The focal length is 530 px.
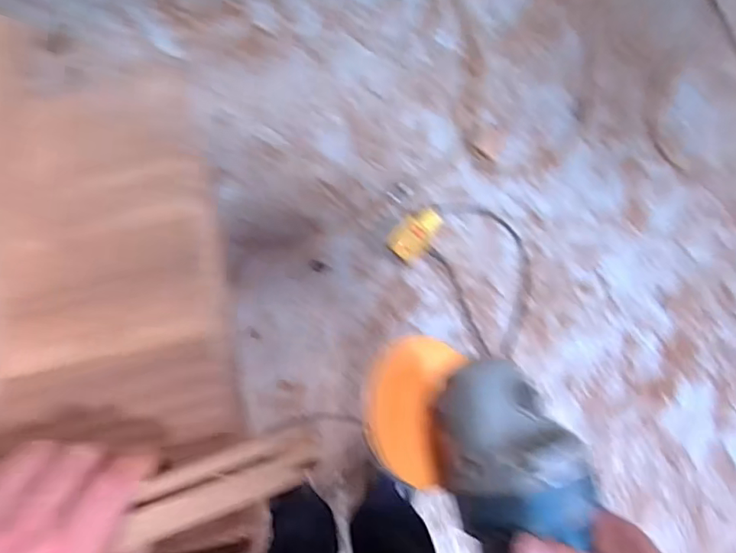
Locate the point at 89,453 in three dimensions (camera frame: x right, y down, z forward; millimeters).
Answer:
(-144, 92, 284)

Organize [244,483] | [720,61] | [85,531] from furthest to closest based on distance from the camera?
[720,61] → [244,483] → [85,531]

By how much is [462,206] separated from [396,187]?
0.150 meters

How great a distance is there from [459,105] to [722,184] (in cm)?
59.9

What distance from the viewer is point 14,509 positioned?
25.6cm

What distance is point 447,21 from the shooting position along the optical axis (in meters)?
1.170

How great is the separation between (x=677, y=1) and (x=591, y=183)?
44.5 centimetres

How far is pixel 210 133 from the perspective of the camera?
1.144 metres

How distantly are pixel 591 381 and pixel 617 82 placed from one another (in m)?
0.646

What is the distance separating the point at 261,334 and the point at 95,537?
0.885 m

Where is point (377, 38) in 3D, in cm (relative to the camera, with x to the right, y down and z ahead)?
(2.1, -52.9, 118.3)

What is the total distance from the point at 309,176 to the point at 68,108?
0.823 metres

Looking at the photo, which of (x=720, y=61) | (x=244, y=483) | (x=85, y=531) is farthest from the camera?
(x=720, y=61)

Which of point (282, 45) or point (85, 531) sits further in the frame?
point (282, 45)

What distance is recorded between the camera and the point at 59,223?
0.338m

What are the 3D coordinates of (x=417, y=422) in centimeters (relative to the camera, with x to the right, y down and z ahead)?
(3.2, 9.2, 33.8)

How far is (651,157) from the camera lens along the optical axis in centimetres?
116.9

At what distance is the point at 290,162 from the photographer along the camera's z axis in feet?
3.813

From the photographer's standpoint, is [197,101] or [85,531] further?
[197,101]

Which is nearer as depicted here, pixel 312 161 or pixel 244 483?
pixel 244 483

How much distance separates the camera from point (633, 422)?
112.0cm

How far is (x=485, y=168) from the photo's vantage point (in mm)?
1165

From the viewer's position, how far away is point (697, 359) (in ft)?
3.684
